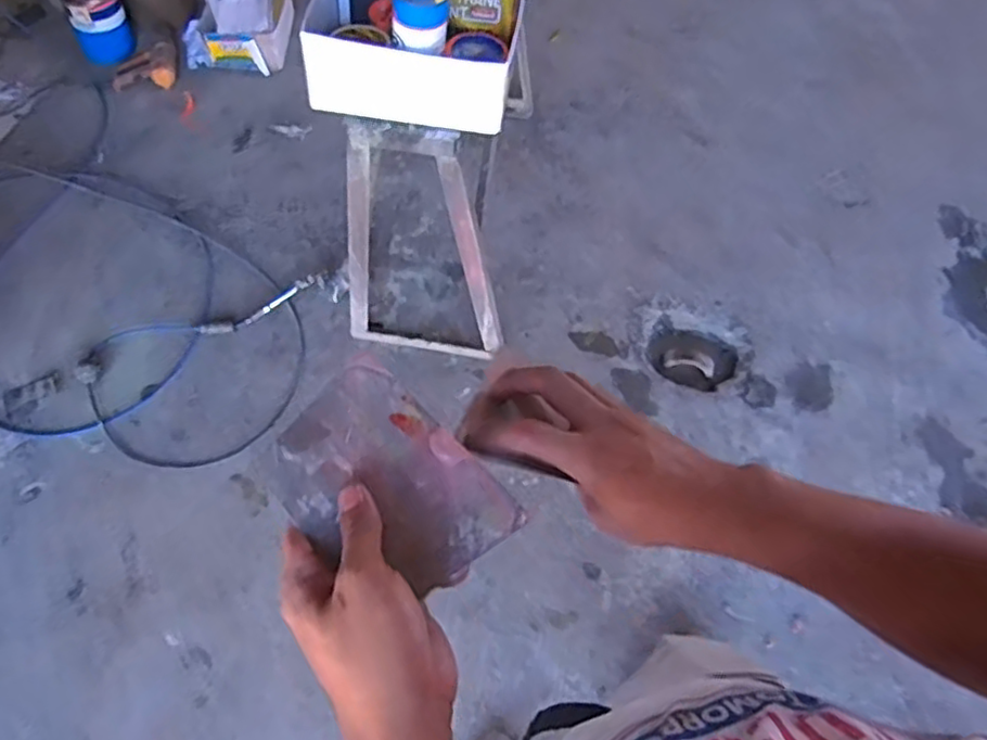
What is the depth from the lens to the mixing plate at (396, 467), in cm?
39.5
